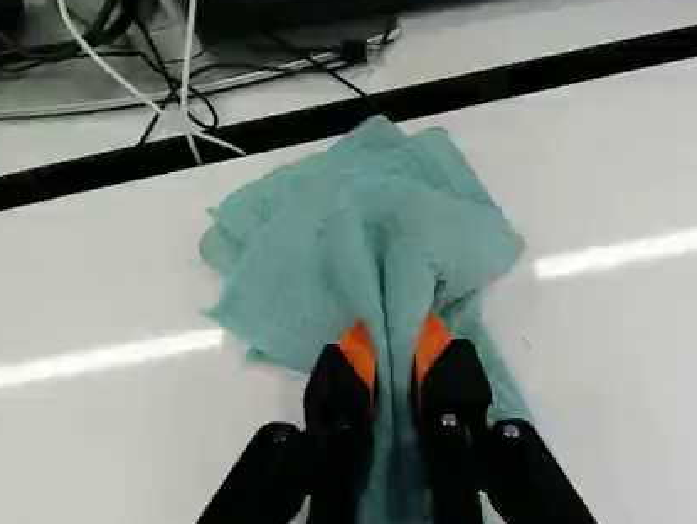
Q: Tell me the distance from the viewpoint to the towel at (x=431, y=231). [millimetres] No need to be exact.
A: approx. 188 mm
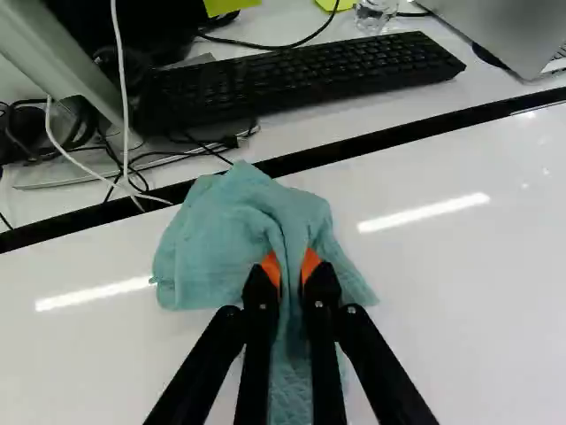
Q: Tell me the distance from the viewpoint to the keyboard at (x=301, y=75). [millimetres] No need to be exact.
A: approx. 278 mm
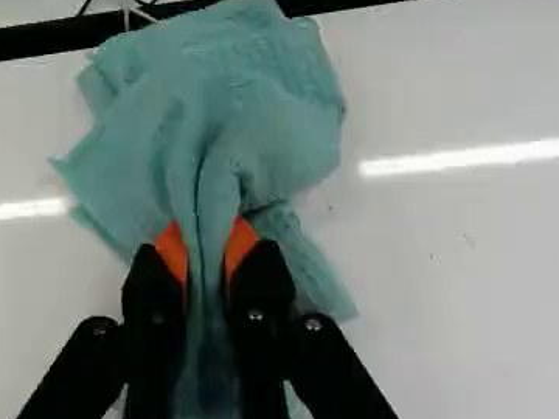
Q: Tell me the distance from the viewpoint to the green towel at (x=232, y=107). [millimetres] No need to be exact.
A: approx. 181 mm
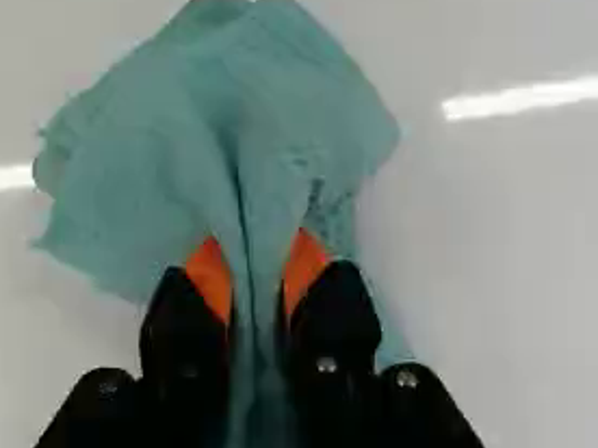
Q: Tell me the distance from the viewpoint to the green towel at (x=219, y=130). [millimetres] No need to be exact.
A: approx. 172 mm
